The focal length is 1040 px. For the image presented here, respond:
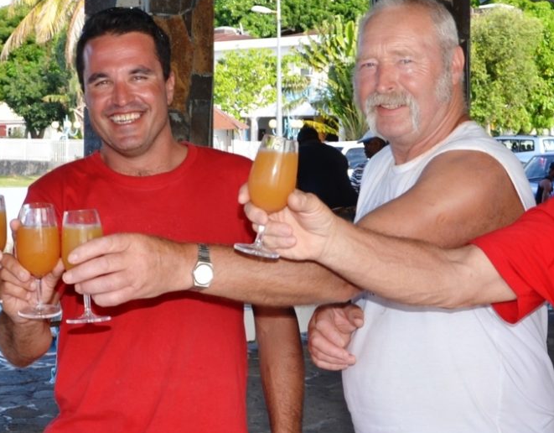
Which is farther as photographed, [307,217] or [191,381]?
[191,381]

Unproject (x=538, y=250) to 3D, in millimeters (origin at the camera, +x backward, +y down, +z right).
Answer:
(-2263, 74, 566)

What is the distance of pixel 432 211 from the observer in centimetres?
265

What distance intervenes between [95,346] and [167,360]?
8.2 inches

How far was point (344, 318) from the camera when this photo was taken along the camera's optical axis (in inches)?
114

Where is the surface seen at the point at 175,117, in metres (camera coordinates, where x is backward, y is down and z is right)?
(-6.82, -0.65, -0.66)

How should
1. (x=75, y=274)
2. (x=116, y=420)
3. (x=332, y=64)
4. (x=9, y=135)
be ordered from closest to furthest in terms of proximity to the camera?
1. (x=75, y=274)
2. (x=116, y=420)
3. (x=332, y=64)
4. (x=9, y=135)

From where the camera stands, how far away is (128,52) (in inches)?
122

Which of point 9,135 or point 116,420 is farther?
point 9,135

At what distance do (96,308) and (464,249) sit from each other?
44.1 inches

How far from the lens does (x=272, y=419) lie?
3180mm

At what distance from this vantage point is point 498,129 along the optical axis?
151 ft

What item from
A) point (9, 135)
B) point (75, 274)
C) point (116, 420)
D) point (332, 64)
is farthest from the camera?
point (9, 135)

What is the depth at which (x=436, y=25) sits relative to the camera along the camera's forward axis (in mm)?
3027

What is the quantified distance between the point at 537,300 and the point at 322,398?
19.0 feet

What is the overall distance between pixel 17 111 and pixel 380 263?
178 ft

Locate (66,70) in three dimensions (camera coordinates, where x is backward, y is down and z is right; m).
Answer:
(-47.61, -6.67, -9.65)

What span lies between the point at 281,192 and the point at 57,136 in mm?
57085

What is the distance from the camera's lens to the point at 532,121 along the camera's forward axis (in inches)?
1859

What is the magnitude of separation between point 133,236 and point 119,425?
78 centimetres

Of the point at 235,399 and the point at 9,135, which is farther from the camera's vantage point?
the point at 9,135

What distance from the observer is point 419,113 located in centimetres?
294

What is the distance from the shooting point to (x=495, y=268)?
7.60 feet
